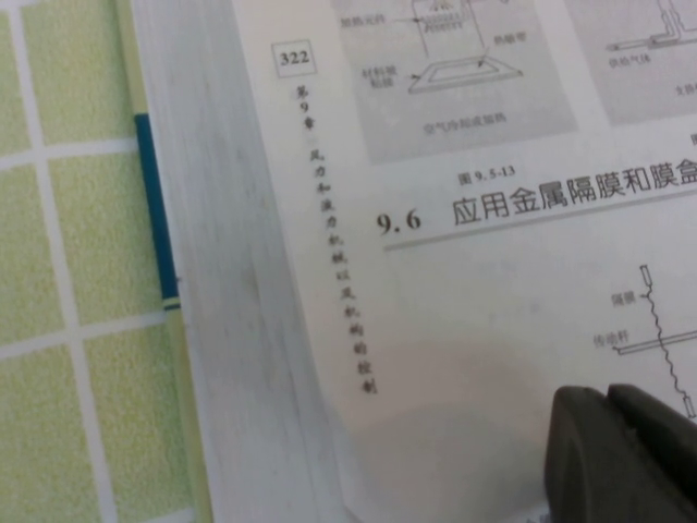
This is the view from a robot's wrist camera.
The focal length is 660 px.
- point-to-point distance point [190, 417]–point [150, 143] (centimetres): 6.2
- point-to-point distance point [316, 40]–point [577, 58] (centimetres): 6.1
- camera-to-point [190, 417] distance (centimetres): 13.8
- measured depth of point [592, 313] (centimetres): 14.0
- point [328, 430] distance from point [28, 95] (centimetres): 10.2
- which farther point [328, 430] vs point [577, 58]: point [577, 58]
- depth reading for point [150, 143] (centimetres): 15.1
